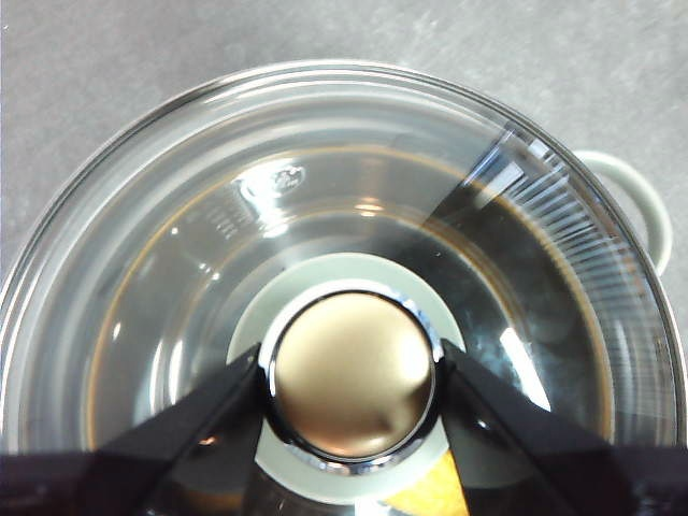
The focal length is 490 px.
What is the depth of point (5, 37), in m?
0.377
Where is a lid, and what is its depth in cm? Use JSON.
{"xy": [277, 182], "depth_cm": 16.7}
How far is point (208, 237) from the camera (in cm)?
16.7
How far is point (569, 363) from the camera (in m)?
0.166
